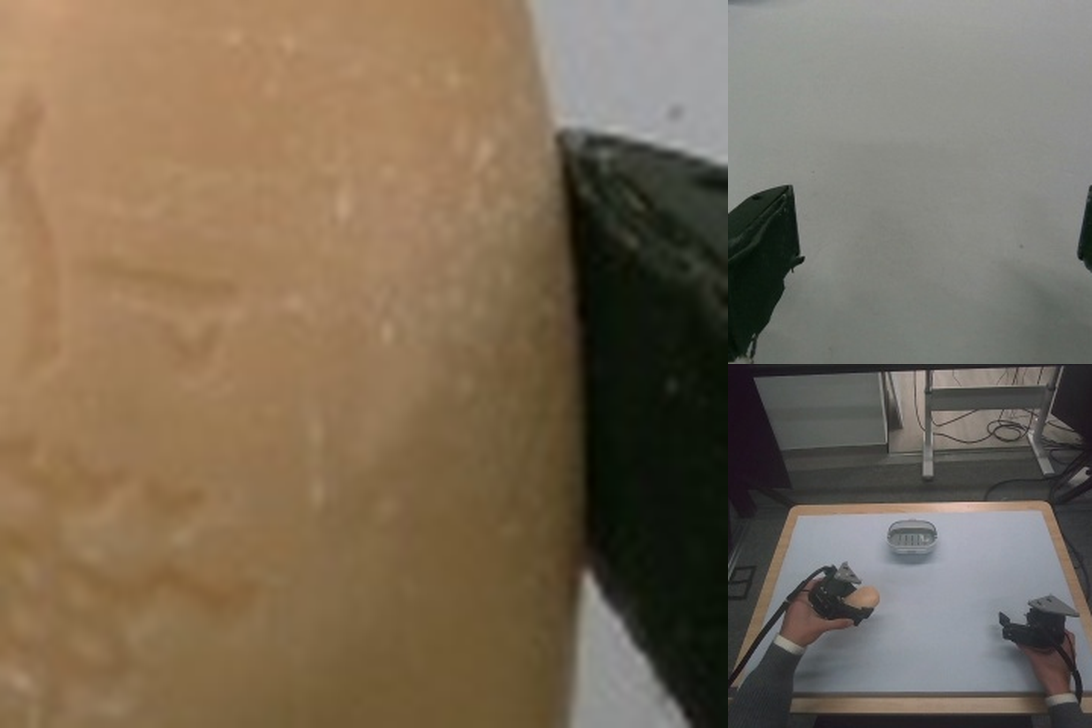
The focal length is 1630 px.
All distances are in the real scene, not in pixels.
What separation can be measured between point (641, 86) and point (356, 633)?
13.0 centimetres

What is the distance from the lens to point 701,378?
0.303ft

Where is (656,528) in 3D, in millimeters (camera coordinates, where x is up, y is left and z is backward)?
(-9, -15, -98)

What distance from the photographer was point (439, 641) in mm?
90

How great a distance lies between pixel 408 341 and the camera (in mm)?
90

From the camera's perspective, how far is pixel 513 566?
94 millimetres

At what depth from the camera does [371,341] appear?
8.9 cm

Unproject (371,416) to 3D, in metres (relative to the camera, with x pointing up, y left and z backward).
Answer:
(-0.003, 0.000, -0.088)

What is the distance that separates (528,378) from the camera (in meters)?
0.10

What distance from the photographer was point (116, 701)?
0.264 feet

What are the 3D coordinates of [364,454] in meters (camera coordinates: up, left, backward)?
(-0.005, 0.000, -0.088)

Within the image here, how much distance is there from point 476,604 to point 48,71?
1.43 inches

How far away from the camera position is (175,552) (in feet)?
0.27

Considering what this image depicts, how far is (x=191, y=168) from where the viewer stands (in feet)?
0.28
